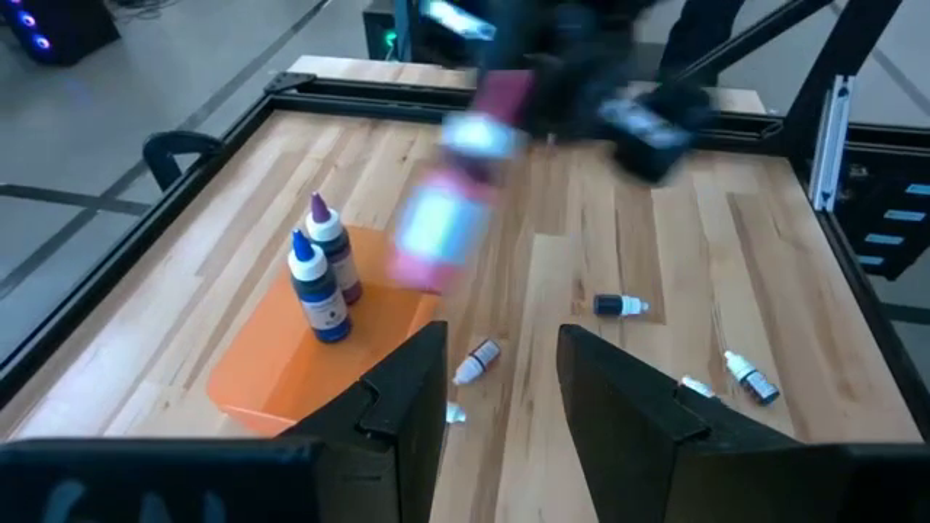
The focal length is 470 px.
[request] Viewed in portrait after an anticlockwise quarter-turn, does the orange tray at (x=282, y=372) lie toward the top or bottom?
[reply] Bottom.
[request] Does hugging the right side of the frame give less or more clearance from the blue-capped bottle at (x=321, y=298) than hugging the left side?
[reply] More.
